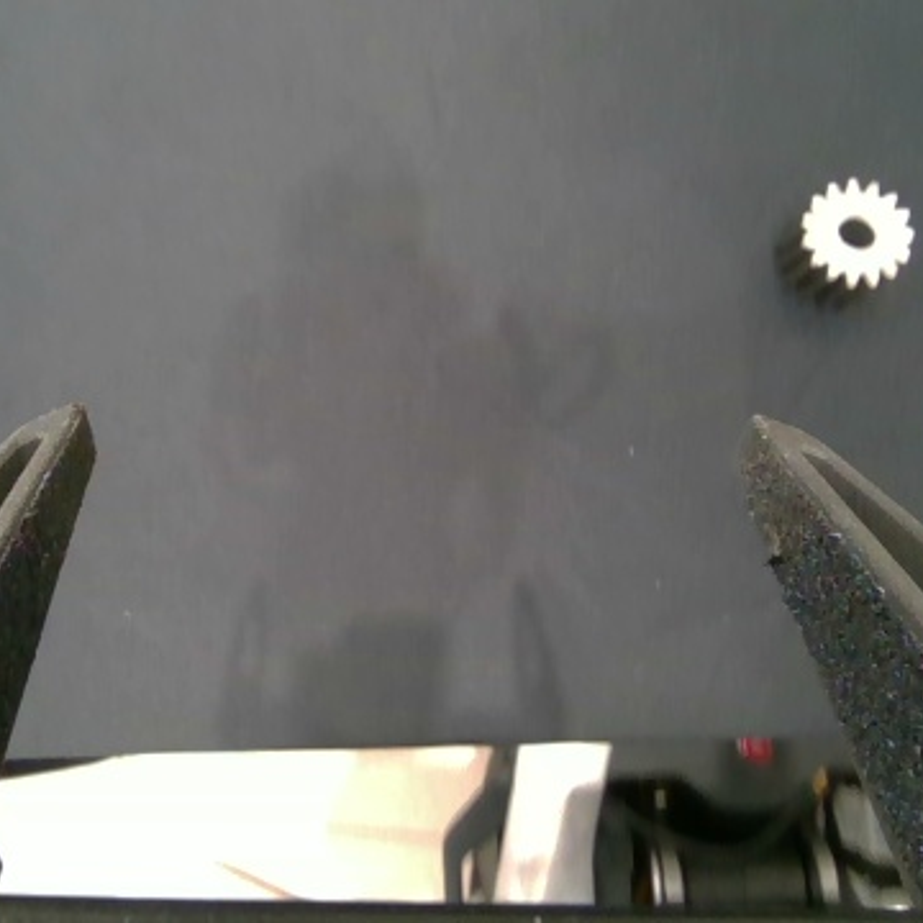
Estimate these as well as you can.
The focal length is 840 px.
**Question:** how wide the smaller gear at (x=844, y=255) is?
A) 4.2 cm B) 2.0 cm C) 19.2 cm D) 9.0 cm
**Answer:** A

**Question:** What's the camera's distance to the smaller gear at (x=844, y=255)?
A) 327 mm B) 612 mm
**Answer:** A

